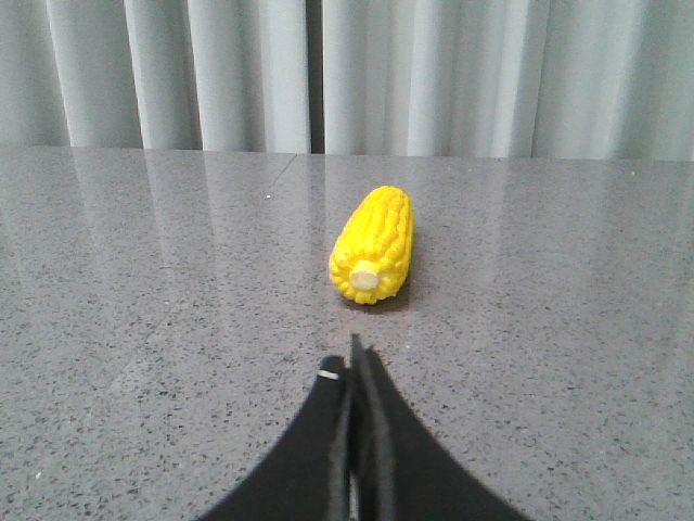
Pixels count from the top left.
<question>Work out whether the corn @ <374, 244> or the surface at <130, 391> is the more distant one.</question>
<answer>I think the corn @ <374, 244>.</answer>
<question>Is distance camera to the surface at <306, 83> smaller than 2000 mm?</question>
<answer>yep</answer>
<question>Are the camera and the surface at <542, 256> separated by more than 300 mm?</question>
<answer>yep</answer>
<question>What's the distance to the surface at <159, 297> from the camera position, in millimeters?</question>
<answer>I'd estimate 351 mm.</answer>
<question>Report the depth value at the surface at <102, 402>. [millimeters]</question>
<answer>The camera is 255 mm from the surface at <102, 402>.</answer>
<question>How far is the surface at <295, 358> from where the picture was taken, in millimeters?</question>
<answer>About 288 mm.</answer>
